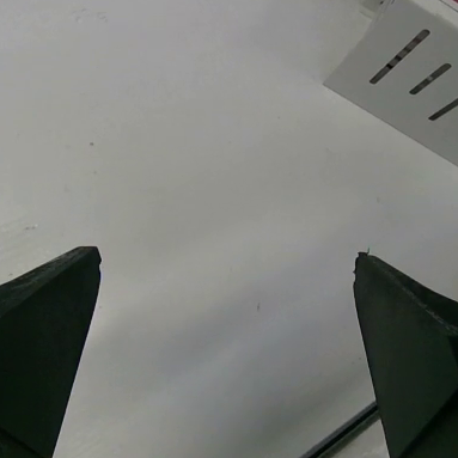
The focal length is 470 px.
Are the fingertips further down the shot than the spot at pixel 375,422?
No.
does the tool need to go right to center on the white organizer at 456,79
yes
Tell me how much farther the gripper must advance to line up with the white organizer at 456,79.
Ignoring sideways offset, the white organizer at 456,79 is ahead of the fingertips along the tool axis by 22.0 centimeters.
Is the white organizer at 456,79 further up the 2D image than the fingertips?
Yes.
